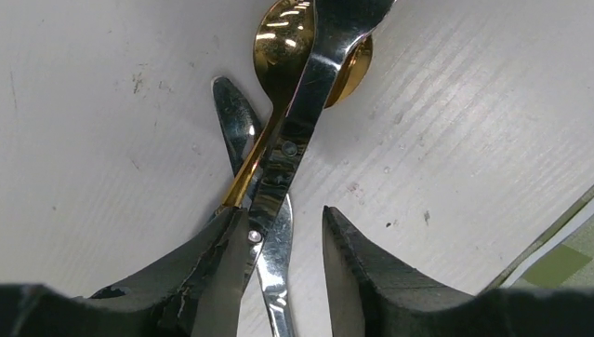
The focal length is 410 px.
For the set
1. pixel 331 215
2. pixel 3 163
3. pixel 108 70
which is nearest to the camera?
pixel 331 215

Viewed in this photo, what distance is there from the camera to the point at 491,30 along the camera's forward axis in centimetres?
14.1

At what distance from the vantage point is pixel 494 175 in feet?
0.55

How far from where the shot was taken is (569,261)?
0.595ft

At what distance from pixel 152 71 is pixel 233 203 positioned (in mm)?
63

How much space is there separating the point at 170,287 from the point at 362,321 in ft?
0.12

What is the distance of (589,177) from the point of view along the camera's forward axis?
16.2 centimetres

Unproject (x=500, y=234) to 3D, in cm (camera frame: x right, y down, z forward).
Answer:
(8.9, 2.9, 17.9)

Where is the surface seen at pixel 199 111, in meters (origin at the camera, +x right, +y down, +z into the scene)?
(-0.040, -0.024, 0.166)

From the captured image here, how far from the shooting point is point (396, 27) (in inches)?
5.65

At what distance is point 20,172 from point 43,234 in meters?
0.04

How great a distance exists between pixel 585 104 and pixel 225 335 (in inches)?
5.83

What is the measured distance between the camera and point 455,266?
0.622 feet

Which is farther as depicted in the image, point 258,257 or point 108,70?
point 258,257

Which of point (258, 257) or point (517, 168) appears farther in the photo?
point (258, 257)

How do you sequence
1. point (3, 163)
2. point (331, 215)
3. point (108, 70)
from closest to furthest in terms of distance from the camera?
1. point (331, 215)
2. point (108, 70)
3. point (3, 163)

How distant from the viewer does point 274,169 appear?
0.16 m

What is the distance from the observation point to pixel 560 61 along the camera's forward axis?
143 millimetres

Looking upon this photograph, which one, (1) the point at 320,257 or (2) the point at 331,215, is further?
(1) the point at 320,257

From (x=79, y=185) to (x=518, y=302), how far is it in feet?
0.65

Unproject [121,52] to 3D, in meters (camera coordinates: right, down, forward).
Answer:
(-0.070, -0.046, 0.157)

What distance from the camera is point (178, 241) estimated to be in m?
0.20

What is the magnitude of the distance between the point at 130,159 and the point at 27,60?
5.8cm
